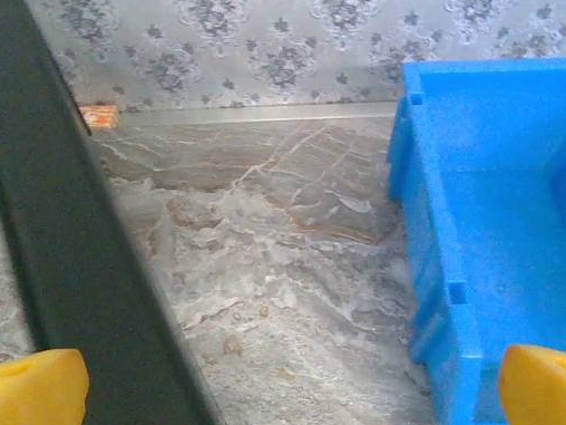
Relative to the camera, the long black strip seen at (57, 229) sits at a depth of 19.2 centimeters.
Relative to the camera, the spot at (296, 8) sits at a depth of 37.6 centimeters.
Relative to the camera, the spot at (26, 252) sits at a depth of 18.7 centimeters.
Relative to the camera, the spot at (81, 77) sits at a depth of 44.0 centimeters.
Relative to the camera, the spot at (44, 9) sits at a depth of 37.8 centimeters.
